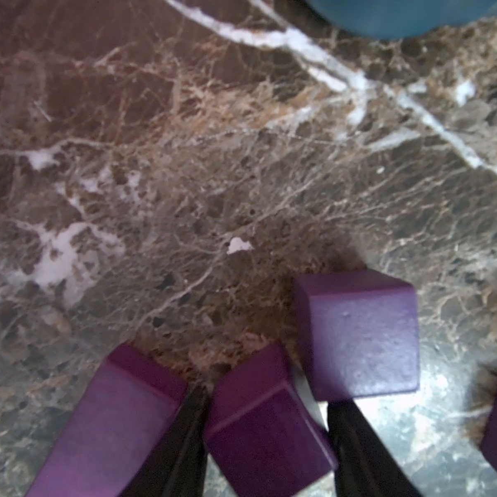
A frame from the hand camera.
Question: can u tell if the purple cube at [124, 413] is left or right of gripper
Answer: Left

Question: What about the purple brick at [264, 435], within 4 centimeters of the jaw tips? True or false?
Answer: True

